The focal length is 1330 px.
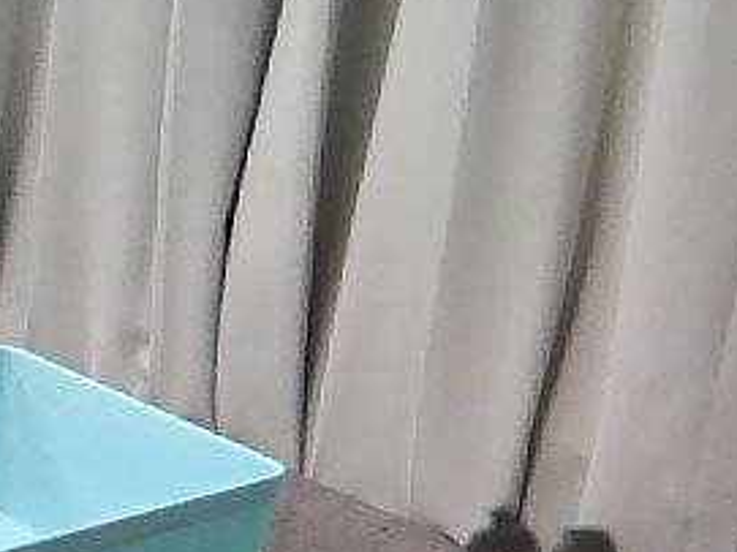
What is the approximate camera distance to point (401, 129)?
885 mm

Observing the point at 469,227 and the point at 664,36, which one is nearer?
the point at 664,36

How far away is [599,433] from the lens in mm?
793

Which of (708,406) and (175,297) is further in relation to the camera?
(175,297)

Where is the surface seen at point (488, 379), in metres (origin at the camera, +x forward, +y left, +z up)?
(0.862, -0.077, -0.067)

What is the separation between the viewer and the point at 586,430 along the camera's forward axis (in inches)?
32.84

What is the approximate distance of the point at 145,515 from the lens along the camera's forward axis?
0.63m

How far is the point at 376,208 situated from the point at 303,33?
12.9 centimetres

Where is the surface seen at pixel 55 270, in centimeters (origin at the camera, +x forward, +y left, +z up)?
(111.9, 24.8, 0.5)

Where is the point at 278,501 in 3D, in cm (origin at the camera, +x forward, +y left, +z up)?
(92.2, 6.0, -15.3)

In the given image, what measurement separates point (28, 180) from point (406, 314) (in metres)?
0.41

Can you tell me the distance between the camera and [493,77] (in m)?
0.82

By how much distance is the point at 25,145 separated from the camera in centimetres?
116.2

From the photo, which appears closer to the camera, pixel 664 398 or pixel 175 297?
pixel 664 398

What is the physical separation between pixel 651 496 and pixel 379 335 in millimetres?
227

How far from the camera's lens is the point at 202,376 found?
1016mm

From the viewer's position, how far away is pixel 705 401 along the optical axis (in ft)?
2.45

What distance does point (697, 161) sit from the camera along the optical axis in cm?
73.7

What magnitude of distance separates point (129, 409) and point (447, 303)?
8.28 inches

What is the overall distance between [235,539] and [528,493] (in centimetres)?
24.9

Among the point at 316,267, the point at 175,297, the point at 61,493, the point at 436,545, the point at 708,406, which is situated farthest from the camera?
the point at 175,297

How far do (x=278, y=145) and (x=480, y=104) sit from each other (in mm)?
176

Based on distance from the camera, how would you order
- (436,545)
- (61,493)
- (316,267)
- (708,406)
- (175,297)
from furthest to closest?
(175,297) > (316,267) > (436,545) > (61,493) > (708,406)
